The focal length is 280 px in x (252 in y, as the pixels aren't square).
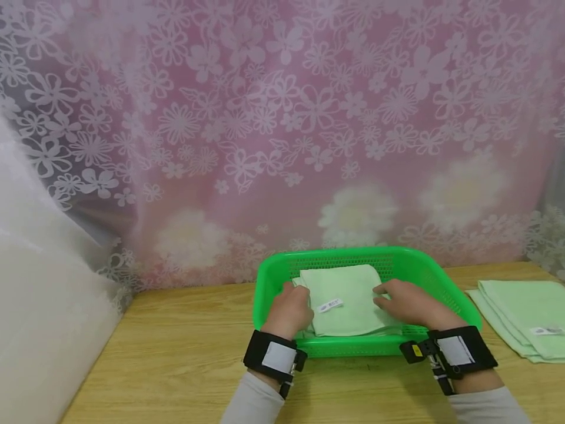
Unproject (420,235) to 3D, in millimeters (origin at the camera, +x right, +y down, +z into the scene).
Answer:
(319, 59, 673)

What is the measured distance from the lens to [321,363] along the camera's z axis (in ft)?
1.691

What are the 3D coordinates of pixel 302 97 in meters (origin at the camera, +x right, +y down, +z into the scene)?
(0.032, -0.210, 0.470)

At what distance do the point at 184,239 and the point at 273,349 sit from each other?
1.211ft

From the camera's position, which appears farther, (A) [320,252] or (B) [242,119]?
(A) [320,252]

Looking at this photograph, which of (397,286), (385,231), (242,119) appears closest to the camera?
(397,286)

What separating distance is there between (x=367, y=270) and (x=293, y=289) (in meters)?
0.218

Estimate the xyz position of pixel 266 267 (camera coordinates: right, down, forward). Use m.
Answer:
(-0.036, 0.136, 0.626)

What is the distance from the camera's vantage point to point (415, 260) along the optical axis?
0.624 m

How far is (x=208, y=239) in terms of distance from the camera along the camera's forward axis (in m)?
0.640

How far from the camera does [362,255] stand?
2.194 ft

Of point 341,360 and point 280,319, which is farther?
point 341,360

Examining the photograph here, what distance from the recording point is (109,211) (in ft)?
1.788

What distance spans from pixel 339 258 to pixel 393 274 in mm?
133

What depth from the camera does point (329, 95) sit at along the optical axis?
1.570ft

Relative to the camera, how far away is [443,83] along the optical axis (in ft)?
1.626

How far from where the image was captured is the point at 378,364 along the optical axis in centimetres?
51.1

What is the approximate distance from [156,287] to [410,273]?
0.624 m

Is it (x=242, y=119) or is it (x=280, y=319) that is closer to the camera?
(x=280, y=319)

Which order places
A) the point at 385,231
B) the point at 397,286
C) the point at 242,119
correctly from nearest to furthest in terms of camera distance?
the point at 397,286 → the point at 242,119 → the point at 385,231

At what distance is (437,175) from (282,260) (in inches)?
15.05

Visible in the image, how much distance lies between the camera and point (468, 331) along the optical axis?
367mm

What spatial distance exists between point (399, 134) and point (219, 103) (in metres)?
0.334
